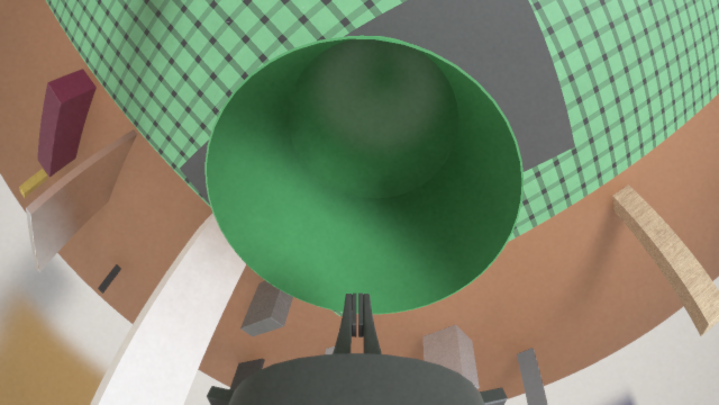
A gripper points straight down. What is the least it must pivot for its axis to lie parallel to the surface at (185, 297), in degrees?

0°

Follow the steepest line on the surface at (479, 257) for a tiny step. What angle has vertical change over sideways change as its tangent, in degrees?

90°

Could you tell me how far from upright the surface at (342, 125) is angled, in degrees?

90°

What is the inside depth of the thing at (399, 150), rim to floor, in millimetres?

179 mm

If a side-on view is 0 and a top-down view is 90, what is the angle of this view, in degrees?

56°

